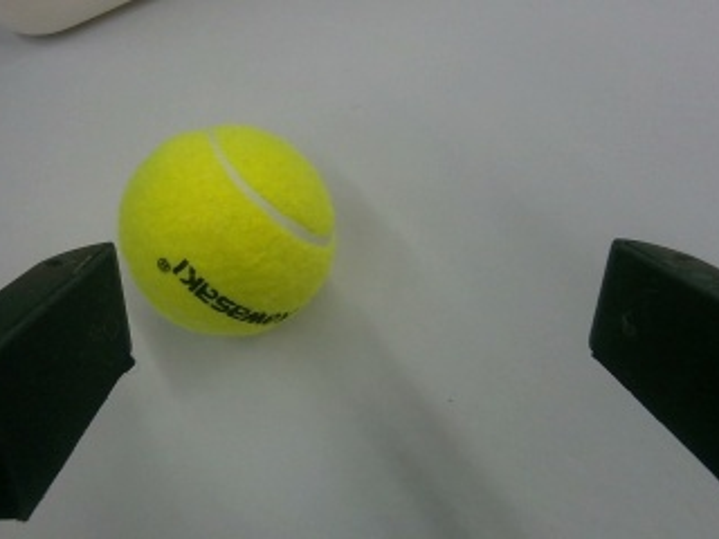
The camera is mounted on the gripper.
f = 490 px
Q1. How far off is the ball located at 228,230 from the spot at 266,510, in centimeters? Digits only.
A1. 8.8

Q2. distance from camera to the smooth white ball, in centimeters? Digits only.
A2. smooth white ball not visible

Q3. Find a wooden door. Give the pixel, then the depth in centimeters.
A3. not found

